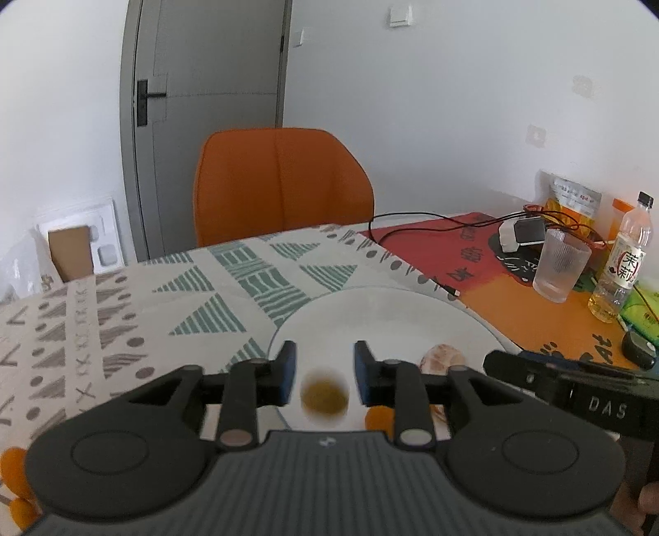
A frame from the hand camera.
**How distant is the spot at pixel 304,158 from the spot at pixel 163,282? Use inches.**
approx 20.8 inches

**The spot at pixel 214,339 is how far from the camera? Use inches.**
The camera is 10.7 inches from the spot at pixel 214,339.

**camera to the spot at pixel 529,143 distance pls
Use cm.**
About 60.8 centimetres.

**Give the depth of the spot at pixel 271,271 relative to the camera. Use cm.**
Close to 38.8 centimetres.

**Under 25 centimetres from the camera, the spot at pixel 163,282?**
nope

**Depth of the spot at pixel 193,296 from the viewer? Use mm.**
Looks like 326 millimetres.

